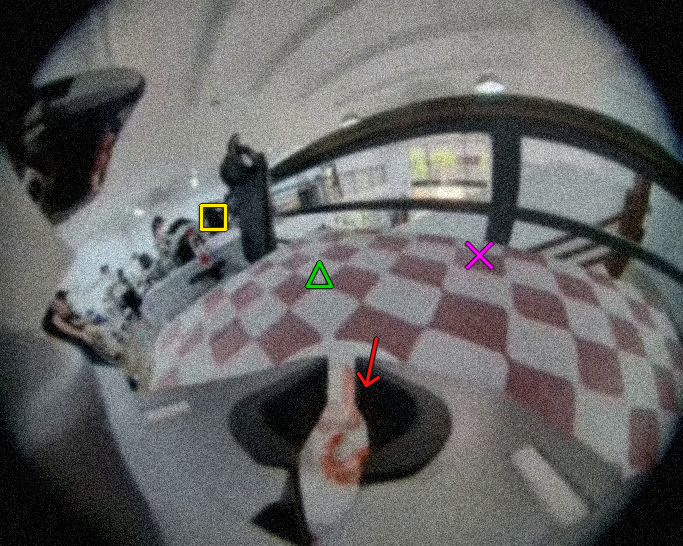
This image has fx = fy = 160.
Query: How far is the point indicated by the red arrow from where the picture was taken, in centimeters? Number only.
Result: 9
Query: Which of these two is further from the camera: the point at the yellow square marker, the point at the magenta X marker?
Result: point at the yellow square marker
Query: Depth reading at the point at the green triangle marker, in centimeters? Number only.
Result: 30
